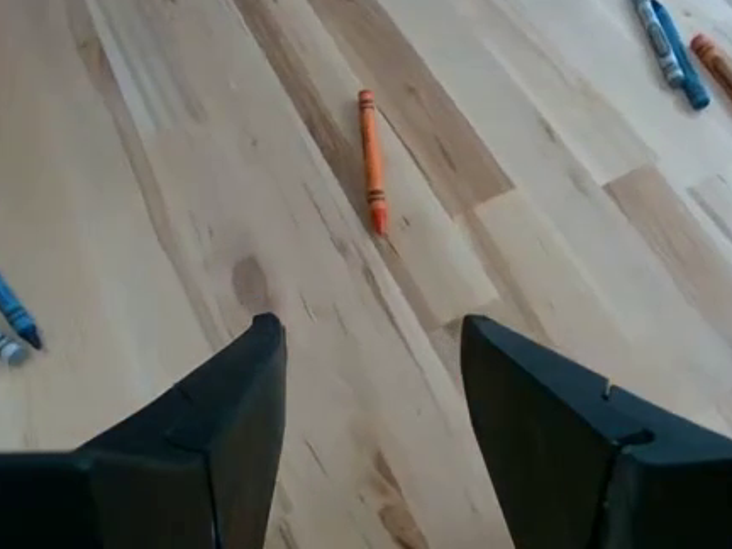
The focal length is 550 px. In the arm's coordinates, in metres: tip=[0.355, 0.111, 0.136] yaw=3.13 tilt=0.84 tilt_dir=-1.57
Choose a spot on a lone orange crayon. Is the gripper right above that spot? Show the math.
Lone orange crayon: pixel (370, 160)
Spot straight below the gripper: (357, 439)
Error right in the image: about 0.009 m
Error up in the image: about 0.144 m
Image right, in the arm's axes = (cos(yaw), sin(yaw)) = (cos(3.13), sin(3.13)) = (-1.000, 0.012)
Image up, in the arm's axes = (-sin(yaw), cos(yaw)) = (-0.012, -1.000)
Move = error right * image right + error up * image up = 0.009 * (-1.000, 0.012) + 0.144 * (-0.012, -1.000) = (-0.011, -0.144) m
Target = tip + move = (0.355, 0.111) + (-0.011, -0.144) = (0.344, -0.033) m
Length of the move = sqrt((-0.011)^2 + (-0.144)^2) = 0.144 m
Lined up (within 0.02 m)? 0.144 >= 0.02, so no
